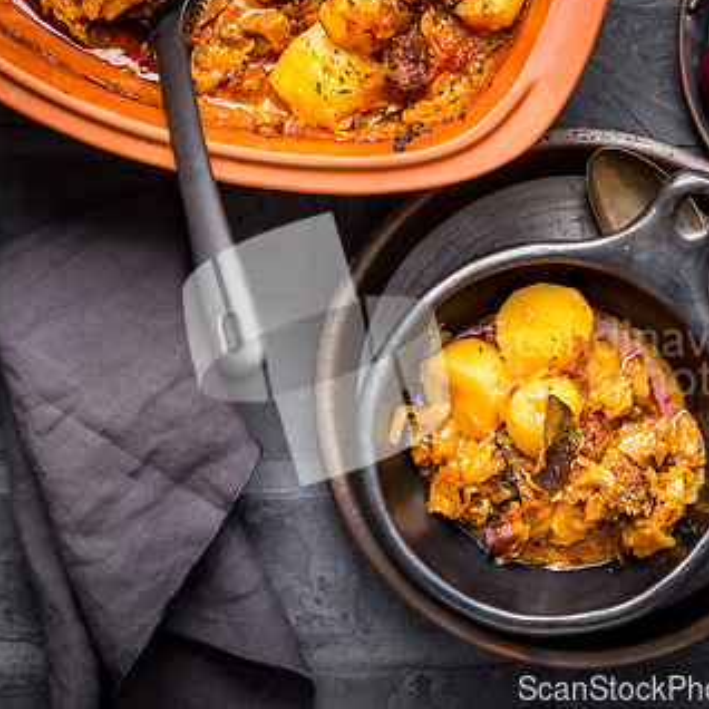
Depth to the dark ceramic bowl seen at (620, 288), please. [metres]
0.49 metres

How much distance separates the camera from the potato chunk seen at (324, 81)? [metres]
0.49 metres

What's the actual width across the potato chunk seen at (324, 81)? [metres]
0.04 metres

